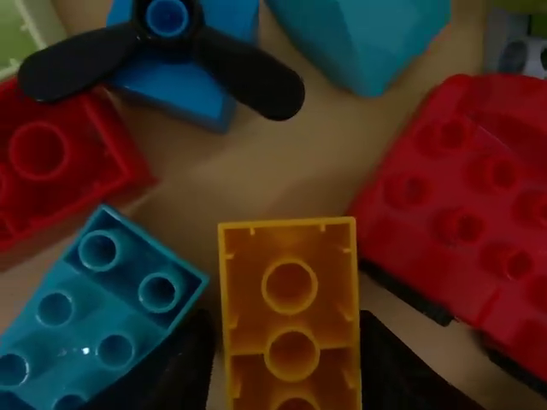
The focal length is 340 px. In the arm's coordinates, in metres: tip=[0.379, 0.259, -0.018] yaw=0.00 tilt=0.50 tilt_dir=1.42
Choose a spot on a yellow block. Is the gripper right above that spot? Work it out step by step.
Yellow block: at (290, 248)
Spot straight below the gripper: (282, 329)
Gap right in the picture ≈ 0.001 m
Gap up in the picture ≈ 0.025 m
Picture right, in the arm's axes = (cos(yaw), sin(yaw)) = (cos(0.00), sin(0.00)) = (1.000, 0.000)
Picture up, in the arm's axes = (-sin(yaw), cos(yaw)) = (0.000, 1.000)
Move = gap right × picture right + gap up × picture up = 0.001 × (1.000, 0.000) + 0.025 × (0.000, 1.000) = (0.001, 0.025) m
Goal = tip + move = (0.379, 0.259) + (0.001, 0.025) = (0.380, 0.284) m
Distance to move = √(0.001² + 0.025²) = 0.025 m
Lined up (within 0.02 m)? 0.025 ≥ 0.02, so no
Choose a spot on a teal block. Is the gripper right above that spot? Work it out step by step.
Teal block: at (98, 299)
Spot straight below the gripper: (282, 329)
Gap right in the picture ≈ -0.045 m
Gap up in the picture ≈ 0.013 m
Picture right, in the arm's axes = (cos(yaw), sin(yaw)) = (cos(0.00), sin(0.00)) = (1.000, 0.000)
Picture up, in the arm's axes = (-sin(yaw), cos(yaw)) = (0.000, 1.000)
Move = gap right × picture right + gap up × picture up = -0.045 × (1.000, 0.000) + 0.013 × (0.000, 1.000) = (-0.045, 0.013) m
Goal = tip + move = (0.379, 0.259) + (-0.045, 0.013) = (0.334, 0.272) m
Distance to move = √((-0.045)² + 0.013²) = 0.047 m
Lined up (within 0.02 m)? 0.047 ≥ 0.02, so no
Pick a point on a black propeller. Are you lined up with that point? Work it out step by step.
Black propeller: at (249, 72)
Spot straight below the gripper: (282, 329)
Gap right in the picture ≈ -0.009 m
Gap up in the picture ≈ 0.065 m
Picture right, in the arm's axes = (cos(yaw), sin(yaw)) = (cos(0.00), sin(0.00)) = (1.000, 0.000)
Picture up, in the arm's axes = (-sin(yaw), cos(yaw)) = (0.000, 1.000)
Move = gap right × picture right + gap up × picture up = -0.009 × (1.000, 0.000) + 0.065 × (0.000, 1.000) = (-0.009, 0.065) m
Goal = tip + move = (0.379, 0.259) + (-0.009, 0.065) = (0.370, 0.324) m
Distance to move = √((-0.009)² + 0.065²) = 0.066 m
Lined up (within 0.02 m)? 0.066 ≥ 0.02, so no
